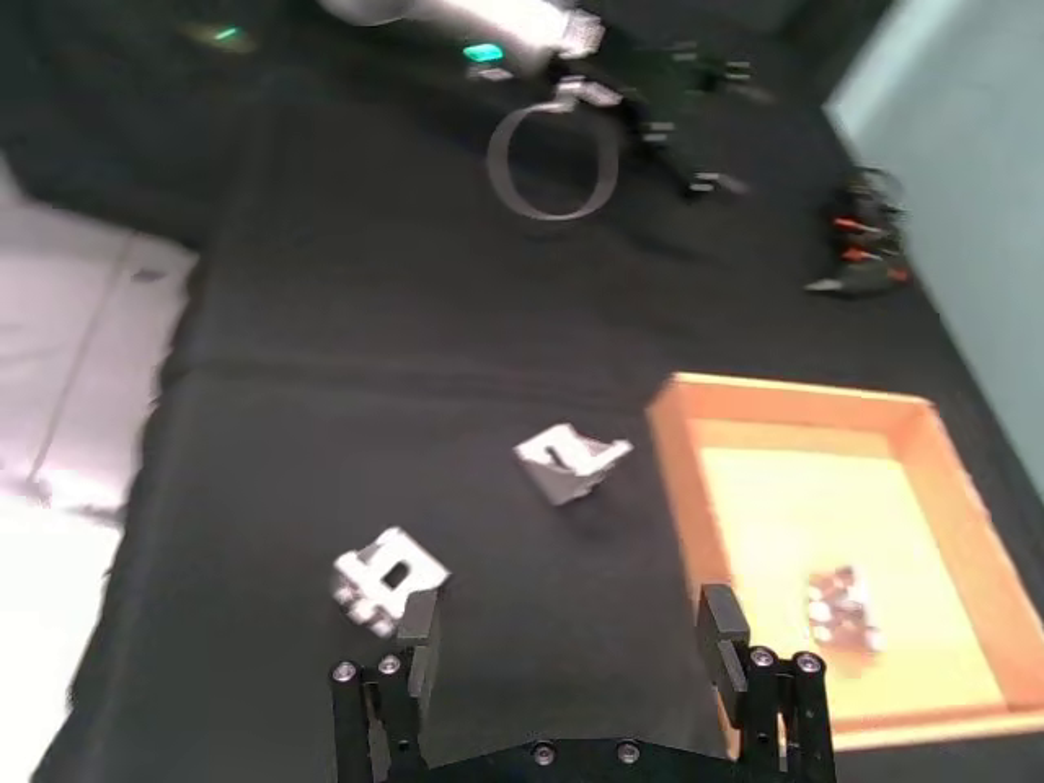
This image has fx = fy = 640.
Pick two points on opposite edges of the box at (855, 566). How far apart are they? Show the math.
Real size: about 20.3 cm
Edge pixels: (813, 388), (898, 743)
Size in pixels = sqrt((898 - 813)^2 + (743 - 388)^2) = 365 px
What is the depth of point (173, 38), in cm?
89.9
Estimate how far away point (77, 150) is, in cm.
105.6
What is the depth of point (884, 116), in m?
1.022
